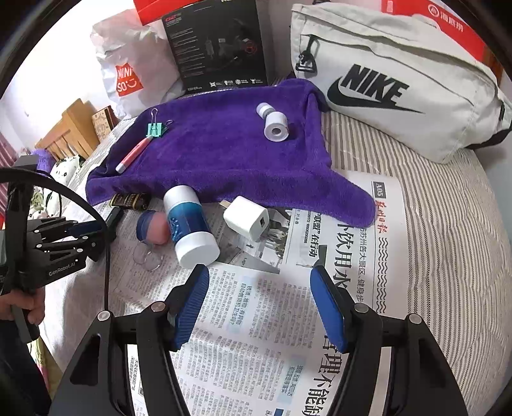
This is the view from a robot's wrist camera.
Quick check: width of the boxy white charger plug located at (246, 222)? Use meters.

Best guess: 0.038 meters.

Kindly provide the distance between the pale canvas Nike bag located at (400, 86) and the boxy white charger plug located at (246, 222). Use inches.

Just about 9.9 inches.

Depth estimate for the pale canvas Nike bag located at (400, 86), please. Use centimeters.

Close to 15.9 centimeters.

